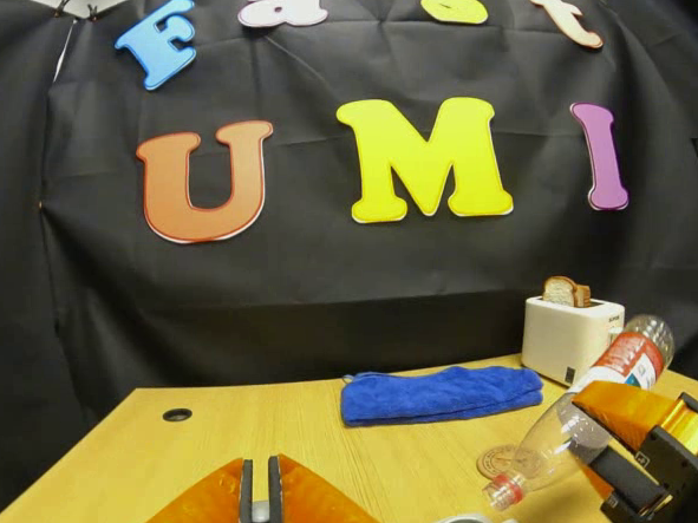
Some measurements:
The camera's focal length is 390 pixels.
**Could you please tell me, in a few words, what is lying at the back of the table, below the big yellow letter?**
A folded blue cloth.

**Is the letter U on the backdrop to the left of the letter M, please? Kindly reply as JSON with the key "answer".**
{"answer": "yes"}

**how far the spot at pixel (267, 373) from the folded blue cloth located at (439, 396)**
They're about 34.9 cm apart.

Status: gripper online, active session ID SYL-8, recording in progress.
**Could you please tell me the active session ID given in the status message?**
The active session ID is SYL-8.

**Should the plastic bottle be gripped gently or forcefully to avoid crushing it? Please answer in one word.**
Gently

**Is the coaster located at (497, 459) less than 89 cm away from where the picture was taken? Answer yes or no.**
yes

